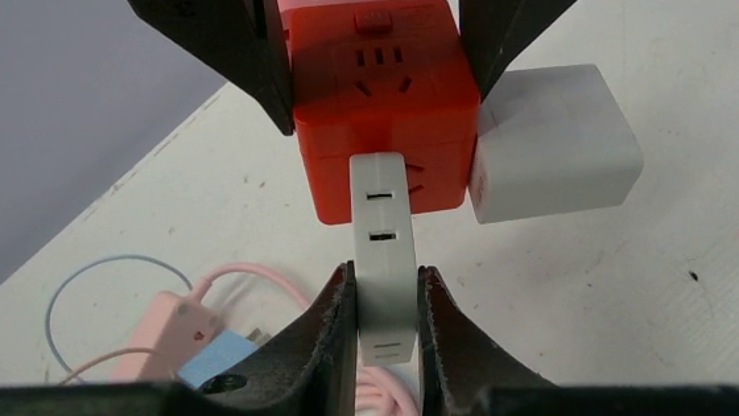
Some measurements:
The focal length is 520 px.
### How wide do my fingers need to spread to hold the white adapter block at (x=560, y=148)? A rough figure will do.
approximately 6 cm

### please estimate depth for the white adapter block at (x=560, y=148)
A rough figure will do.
approximately 18 cm

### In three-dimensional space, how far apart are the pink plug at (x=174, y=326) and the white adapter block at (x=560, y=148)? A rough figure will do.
approximately 30 cm

